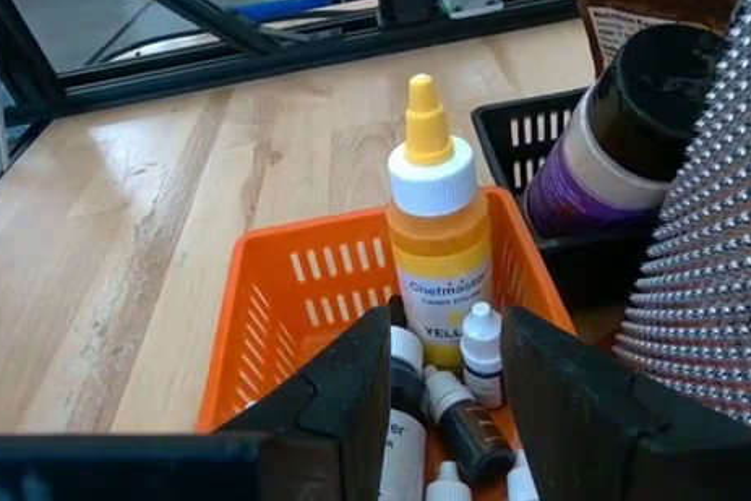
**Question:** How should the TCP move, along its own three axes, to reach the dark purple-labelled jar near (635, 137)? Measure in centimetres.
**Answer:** The gripper should go 6.2 centimetres to the right, 3.0 centimetres up and 6.2 centimetres forward.

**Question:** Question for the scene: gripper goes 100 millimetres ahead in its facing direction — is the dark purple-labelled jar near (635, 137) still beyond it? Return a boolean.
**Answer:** false

